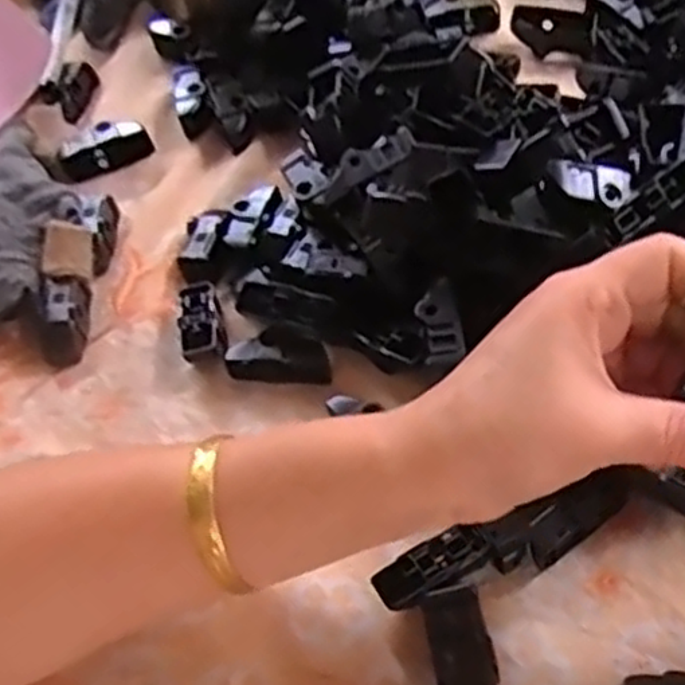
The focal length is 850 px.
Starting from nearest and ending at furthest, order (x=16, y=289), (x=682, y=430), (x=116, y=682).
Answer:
1. (x=682, y=430)
2. (x=116, y=682)
3. (x=16, y=289)

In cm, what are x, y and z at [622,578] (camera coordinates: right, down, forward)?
(11.1, 9.4, 31.9)

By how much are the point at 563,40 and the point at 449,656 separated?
0.378 metres

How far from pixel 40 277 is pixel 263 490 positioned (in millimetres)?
219

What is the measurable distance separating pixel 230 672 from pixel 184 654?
21mm

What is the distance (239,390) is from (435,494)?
0.552 ft

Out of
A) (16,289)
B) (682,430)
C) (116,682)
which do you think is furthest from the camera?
(16,289)

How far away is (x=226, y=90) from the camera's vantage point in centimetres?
51.9

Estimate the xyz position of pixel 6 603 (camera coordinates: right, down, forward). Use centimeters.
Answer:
(-10.6, 8.6, 29.1)

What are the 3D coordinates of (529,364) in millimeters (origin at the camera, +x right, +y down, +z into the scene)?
(58, 7, 257)

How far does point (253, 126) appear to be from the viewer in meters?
0.512

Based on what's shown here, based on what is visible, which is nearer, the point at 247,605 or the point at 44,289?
the point at 247,605

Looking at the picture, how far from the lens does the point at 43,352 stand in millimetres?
440

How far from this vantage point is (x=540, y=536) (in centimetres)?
31.9

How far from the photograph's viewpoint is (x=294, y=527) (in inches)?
10.72

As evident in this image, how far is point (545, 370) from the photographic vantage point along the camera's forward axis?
256 millimetres

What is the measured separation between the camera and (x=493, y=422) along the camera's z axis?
0.253 metres

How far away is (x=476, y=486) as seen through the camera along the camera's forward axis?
26.1 centimetres

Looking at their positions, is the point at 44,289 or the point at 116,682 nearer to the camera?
the point at 116,682

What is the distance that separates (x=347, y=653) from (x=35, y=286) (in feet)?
0.768

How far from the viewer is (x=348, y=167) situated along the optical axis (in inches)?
16.23

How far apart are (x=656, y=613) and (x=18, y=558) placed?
0.738ft
